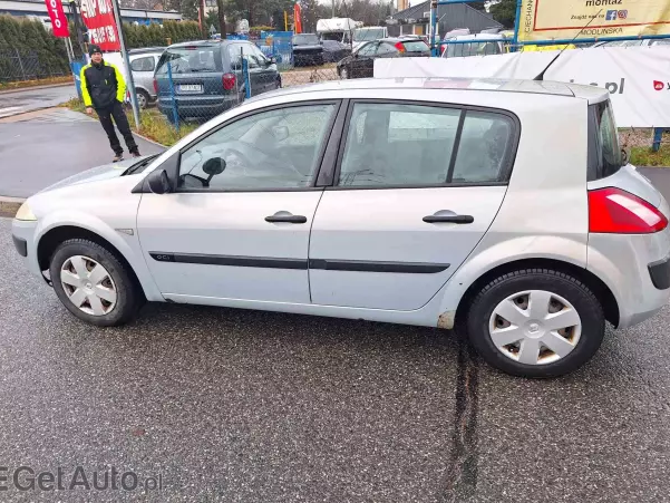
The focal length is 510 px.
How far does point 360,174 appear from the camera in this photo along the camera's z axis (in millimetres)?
2815

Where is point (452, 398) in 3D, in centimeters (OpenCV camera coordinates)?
(62, 78, 271)

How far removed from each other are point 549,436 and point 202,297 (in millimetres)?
2118

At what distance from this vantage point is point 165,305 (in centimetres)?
386

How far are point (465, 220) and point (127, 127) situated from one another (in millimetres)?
7239

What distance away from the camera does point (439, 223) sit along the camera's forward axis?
2634mm

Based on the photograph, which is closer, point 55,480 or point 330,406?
point 55,480

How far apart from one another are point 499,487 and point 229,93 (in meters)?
8.87

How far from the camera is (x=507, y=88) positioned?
2781 millimetres

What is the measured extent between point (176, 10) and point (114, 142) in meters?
52.1

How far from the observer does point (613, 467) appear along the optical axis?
7.32 ft

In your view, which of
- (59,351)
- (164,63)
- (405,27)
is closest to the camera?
(59,351)

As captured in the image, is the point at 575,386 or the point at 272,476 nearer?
the point at 272,476

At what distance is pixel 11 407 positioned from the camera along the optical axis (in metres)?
2.73

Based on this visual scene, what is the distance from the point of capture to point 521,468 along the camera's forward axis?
2.25m

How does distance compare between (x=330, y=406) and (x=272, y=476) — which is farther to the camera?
(x=330, y=406)

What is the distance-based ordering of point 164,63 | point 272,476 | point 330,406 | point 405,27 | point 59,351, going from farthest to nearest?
1. point 405,27
2. point 164,63
3. point 59,351
4. point 330,406
5. point 272,476

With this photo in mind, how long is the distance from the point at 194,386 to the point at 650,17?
7897 mm

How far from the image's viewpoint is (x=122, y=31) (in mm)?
9907

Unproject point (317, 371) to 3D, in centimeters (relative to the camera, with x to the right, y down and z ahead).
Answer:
(-10, 70, 297)

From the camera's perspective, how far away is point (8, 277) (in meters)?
4.44

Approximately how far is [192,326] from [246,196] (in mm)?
1125

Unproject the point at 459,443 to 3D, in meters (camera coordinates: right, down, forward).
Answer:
(0.59, 0.90, 2.40)
